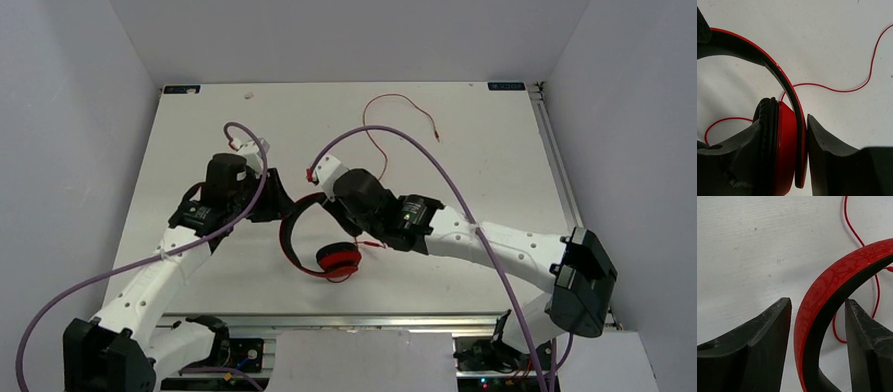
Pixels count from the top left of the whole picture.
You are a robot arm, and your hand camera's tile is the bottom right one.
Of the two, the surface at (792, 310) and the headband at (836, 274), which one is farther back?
The surface at (792, 310) is deeper.
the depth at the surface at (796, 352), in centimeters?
Maybe 15.8 centimeters.
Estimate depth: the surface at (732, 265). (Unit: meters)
Estimated at 0.273 meters.
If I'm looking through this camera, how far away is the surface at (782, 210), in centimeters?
28.1 centimeters or so.
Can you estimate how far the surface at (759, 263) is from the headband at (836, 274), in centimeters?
It comes to 14.5 centimeters.
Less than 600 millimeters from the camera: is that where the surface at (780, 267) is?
Yes
